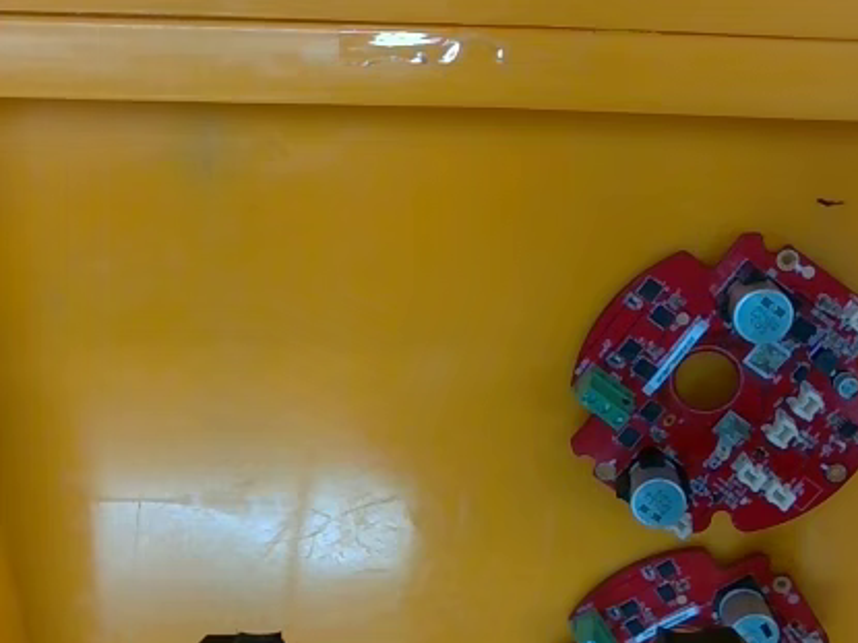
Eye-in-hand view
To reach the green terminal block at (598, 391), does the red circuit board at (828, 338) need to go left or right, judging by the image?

left

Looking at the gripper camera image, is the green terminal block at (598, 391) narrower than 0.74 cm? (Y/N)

N

